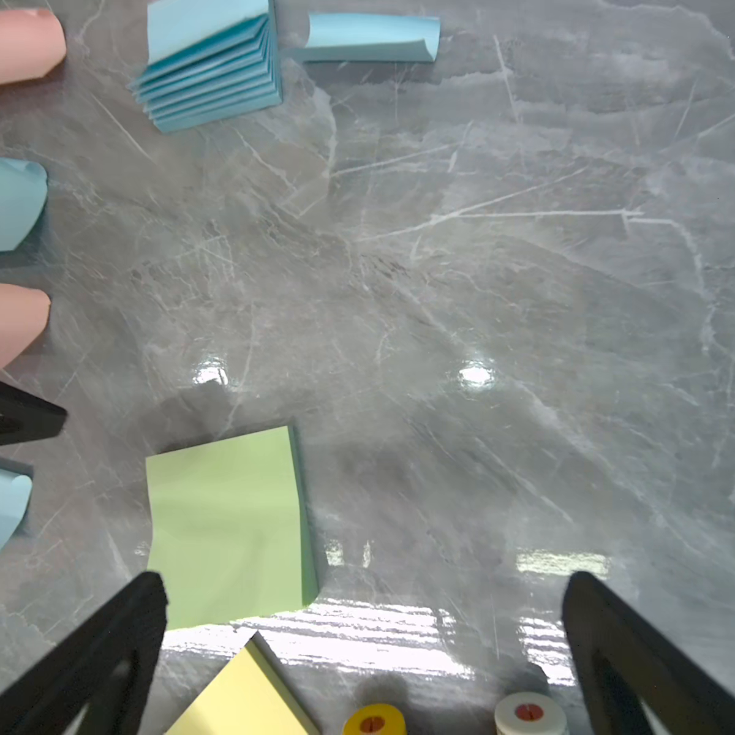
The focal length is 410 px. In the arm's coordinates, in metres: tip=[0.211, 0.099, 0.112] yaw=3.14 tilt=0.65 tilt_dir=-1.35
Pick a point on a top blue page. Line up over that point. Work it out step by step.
Top blue page: pixel (175, 24)
Spot straight below the gripper: (403, 511)
Offset right in the image ≈ -0.132 m
Offset up in the image ≈ 0.258 m
Image right, in the arm's axes = (cos(yaw), sin(yaw)) = (cos(3.14), sin(3.14)) = (-1.000, 0.002)
Image up, in the arm's axes = (-sin(yaw), cos(yaw)) = (-0.002, -1.000)
Move = offset right * image right + offset up * image up = -0.132 * (-1.000, 0.002) + 0.258 * (-0.002, -1.000) = (0.131, -0.258) m
Goal = tip + move = (0.211, 0.099) + (0.131, -0.258) = (0.342, -0.159) m
Length of the move = sqrt(0.131^2 + (-0.258)^2) = 0.289 m
Lined up to begin with (within 0.02 m)? 0.289 >= 0.02, so no
